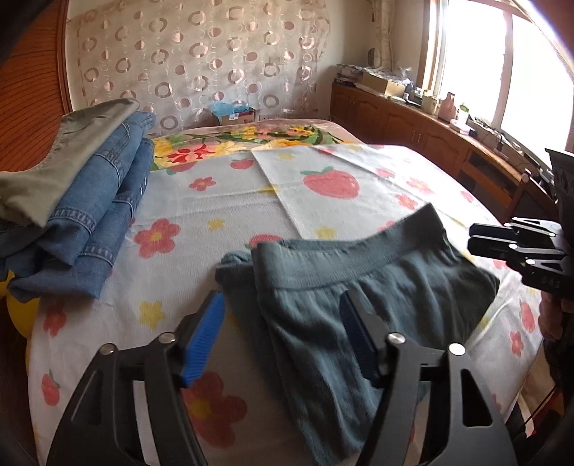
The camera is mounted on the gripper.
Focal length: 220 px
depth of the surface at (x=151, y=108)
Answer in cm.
138.1 cm.
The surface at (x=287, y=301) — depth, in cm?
13.8 cm.
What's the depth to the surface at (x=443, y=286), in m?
0.151 m.
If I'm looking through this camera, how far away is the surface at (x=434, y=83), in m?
1.160 m.
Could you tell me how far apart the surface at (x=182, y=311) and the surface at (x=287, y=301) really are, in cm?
8.2 cm.
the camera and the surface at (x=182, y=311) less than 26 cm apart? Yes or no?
Yes.
